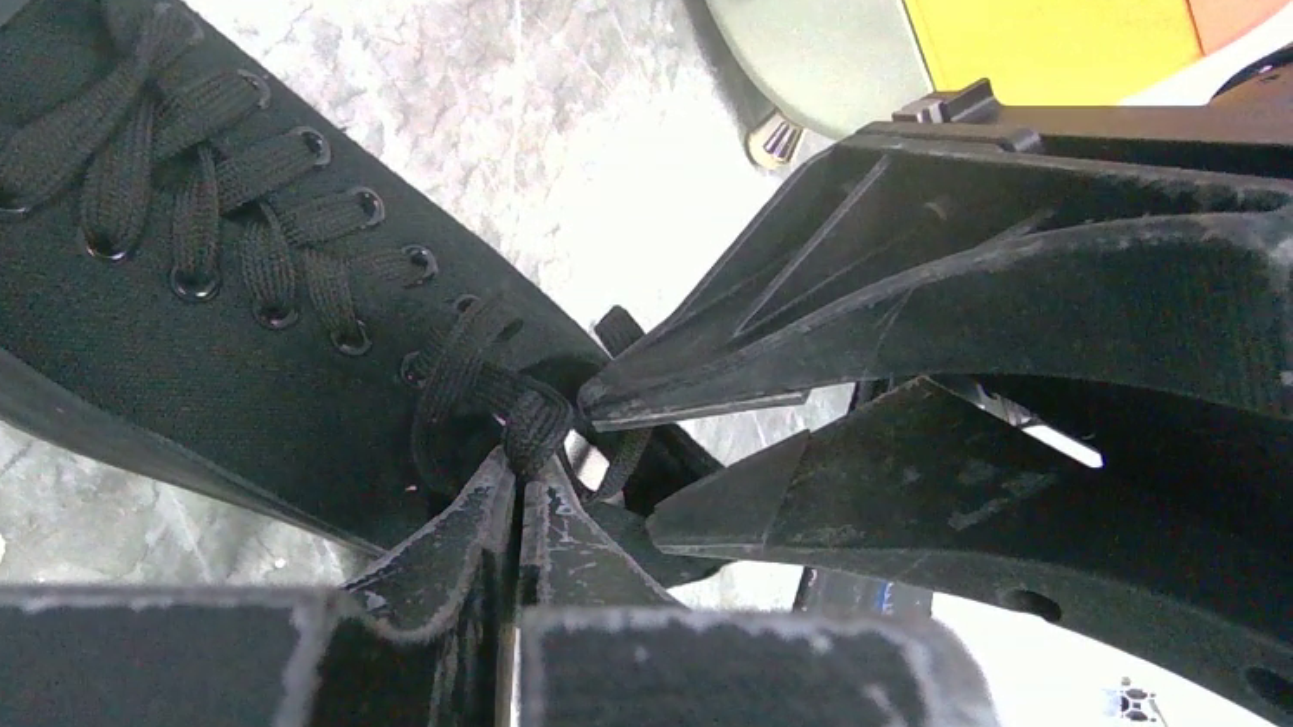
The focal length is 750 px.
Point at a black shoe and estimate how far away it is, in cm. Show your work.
Location: (134, 258)
Opposite edges: (24, 426), (289, 92)
Span in pixels = sqrt((289 - 24)^2 + (426 - 92)^2) = 426 px
Real span ≈ 8.5 cm
Depth = focal length * real span / span in pixels = 750 * 8.5 / 426 = 15.0 cm
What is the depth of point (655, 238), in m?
0.314
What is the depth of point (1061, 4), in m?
0.272
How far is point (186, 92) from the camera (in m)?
0.141
